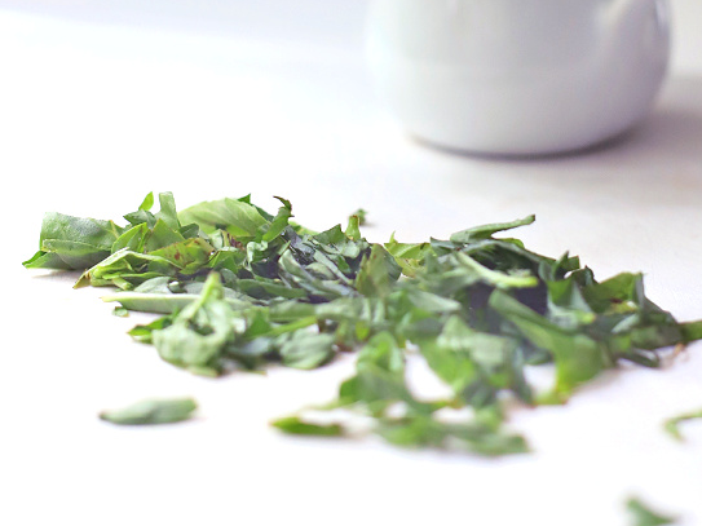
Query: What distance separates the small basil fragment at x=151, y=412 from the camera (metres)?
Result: About 0.406 metres.
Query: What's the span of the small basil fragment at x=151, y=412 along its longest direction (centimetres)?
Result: It's about 2.0 centimetres long.
